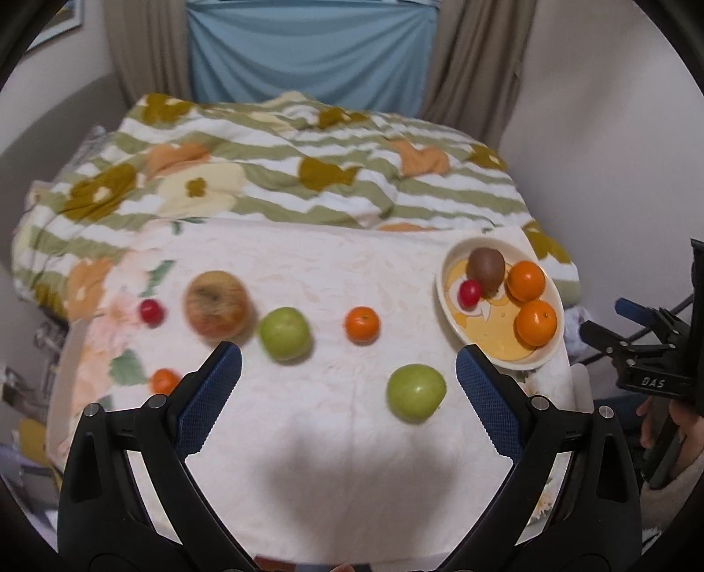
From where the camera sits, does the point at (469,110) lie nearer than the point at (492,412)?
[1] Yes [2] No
2

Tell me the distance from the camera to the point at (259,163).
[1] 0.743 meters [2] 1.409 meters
1

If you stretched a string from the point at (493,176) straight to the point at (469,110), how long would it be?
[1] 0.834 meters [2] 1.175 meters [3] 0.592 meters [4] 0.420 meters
3

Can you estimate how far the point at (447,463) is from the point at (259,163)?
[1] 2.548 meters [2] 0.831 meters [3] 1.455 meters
2

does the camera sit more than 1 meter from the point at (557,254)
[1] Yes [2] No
2

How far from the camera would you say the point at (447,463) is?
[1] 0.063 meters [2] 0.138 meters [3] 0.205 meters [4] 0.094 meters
3

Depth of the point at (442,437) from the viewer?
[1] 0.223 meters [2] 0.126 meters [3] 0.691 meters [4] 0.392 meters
1

